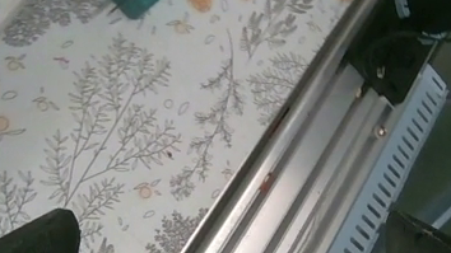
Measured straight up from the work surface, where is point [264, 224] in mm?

0

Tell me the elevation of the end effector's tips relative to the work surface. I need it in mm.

181

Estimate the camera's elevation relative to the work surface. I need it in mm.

312

